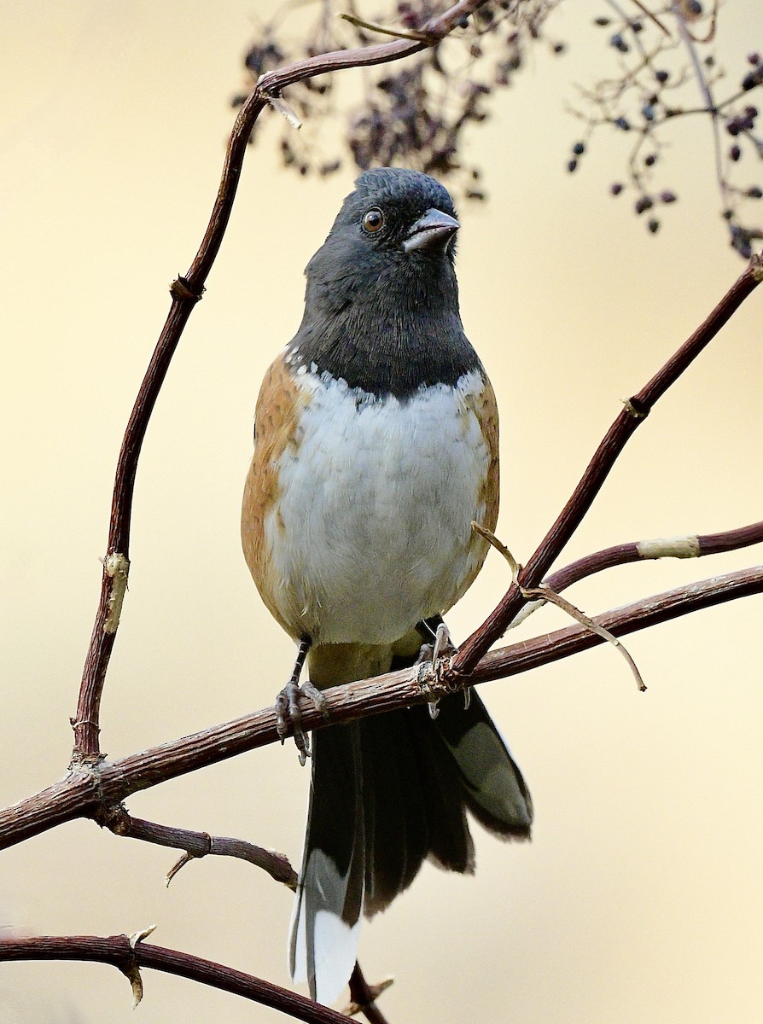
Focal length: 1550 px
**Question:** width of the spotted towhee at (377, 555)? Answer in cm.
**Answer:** 5.2 cm

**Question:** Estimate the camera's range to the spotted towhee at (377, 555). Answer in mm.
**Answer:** 345 mm

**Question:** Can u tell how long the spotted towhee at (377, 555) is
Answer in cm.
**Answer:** 18.5 cm

